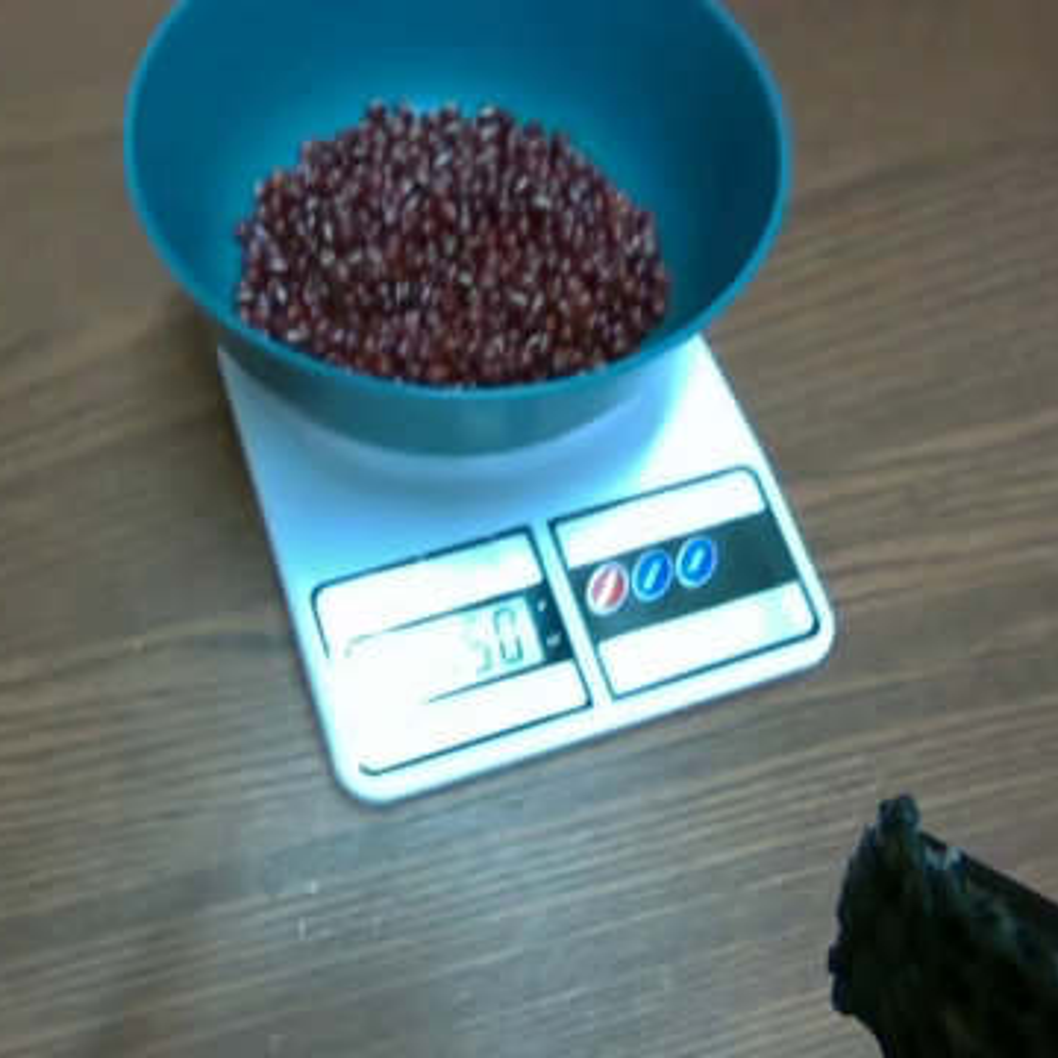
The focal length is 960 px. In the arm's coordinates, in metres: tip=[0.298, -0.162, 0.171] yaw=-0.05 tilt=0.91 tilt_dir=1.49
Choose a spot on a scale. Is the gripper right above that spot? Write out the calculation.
Scale: at (553, 589)
Where the gripper would land: (376, 947)
Offset right in the image ~ 0.049 m
Offset up in the image ~ 0.096 m
Image right, in the arm's axes = (cos(yaw), sin(yaw)) = (cos(-0.05), sin(-0.05)) = (0.999, -0.050)
Image up, in the arm's axes = (-sin(yaw), cos(yaw)) = (0.050, 0.999)
Move = offset right * image right + offset up * image up = 0.049 * (0.999, -0.050) + 0.096 * (0.050, 0.999) = (0.054, 0.093) m
Goal = tip + move = (0.298, -0.162) + (0.054, 0.093) = (0.352, -0.069) m
Length of the move = sqrt(0.054**2 + 0.093**2) = 0.108 m
Lined up (within 0.02 m)? 0.108 >= 0.02, so no
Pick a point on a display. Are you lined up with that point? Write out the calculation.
Display: at (454, 650)
Where the gripper would land: (376, 947)
Offset right in the image ~ 0.020 m
Offset up in the image ~ 0.077 m
Image right, in the arm's axes = (cos(yaw), sin(yaw)) = (cos(-0.05), sin(-0.05)) = (0.999, -0.050)
Image up, in the arm's axes = (-sin(yaw), cos(yaw)) = (0.050, 0.999)
Move = offset right * image right + offset up * image up = 0.020 * (0.999, -0.050) + 0.077 * (0.050, 0.999) = (0.024, 0.076) m
Goal = tip + move = (0.298, -0.162) + (0.024, 0.076) = (0.322, -0.086) m
Length of the move = sqrt(0.024**2 + 0.076**2) = 0.080 m
Lined up (within 0.02 m)? 0.080 >= 0.02, so no
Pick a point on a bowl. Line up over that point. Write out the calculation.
Bowl: at (636, 74)
Where the gripper would land: (376, 947)
Offset right in the image ~ 0.072 m
Offset up in the image ~ 0.238 m
Image right, in the arm's axes = (cos(yaw), sin(yaw)) = (cos(-0.05), sin(-0.05)) = (0.999, -0.050)
Image up, in the arm's axes = (-sin(yaw), cos(yaw)) = (0.050, 0.999)
Move = offset right * image right + offset up * image up = 0.072 * (0.999, -0.050) + 0.238 * (0.050, 0.999) = (0.084, 0.234) m
Goal = tip + move = (0.298, -0.162) + (0.084, 0.234) = (0.382, 0.072) m
Length of the move = sqrt(0.084**2 + 0.234**2) = 0.249 m
Lined up before the move (within 0.02 m)? 0.249 >= 0.02, so no
